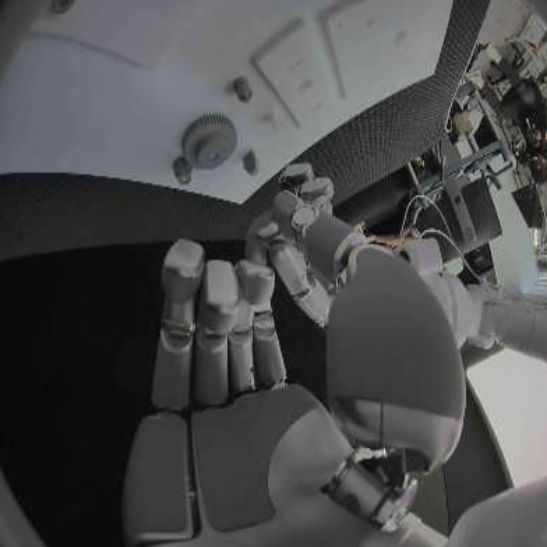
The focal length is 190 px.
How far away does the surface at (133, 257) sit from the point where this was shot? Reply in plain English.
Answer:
Around 301 mm.
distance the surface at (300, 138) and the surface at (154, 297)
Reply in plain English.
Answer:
Approximately 347 mm.
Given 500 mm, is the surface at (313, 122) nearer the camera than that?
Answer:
Yes.
